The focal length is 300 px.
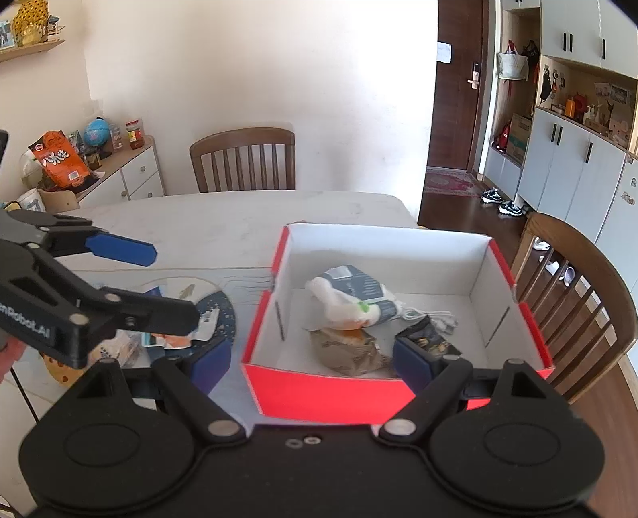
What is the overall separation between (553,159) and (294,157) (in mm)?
1889

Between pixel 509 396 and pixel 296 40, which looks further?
pixel 296 40

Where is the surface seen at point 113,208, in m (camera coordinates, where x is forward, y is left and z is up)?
(0.698, 0.587, 0.150)

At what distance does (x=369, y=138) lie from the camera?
4.095 ft

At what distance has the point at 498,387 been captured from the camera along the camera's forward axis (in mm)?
66

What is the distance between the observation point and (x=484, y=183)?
106.00 inches

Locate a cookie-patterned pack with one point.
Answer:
[58, 368]

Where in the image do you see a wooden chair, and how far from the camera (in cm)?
[243,158], 126.0 cm

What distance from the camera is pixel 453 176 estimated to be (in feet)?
9.14

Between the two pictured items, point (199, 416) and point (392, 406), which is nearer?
point (199, 416)

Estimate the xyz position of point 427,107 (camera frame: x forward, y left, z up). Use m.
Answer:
(1.137, -0.479, 0.672)

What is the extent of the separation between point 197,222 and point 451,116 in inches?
114.77

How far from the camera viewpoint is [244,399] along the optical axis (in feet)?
0.99

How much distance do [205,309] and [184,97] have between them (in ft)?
3.76

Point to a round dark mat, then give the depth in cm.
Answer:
[223,319], 39.6 cm

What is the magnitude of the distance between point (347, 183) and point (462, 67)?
218.2 cm

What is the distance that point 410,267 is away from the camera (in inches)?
15.75

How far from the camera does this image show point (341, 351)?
296 millimetres

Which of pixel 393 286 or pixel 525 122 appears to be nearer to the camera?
pixel 393 286

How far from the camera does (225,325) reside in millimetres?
387
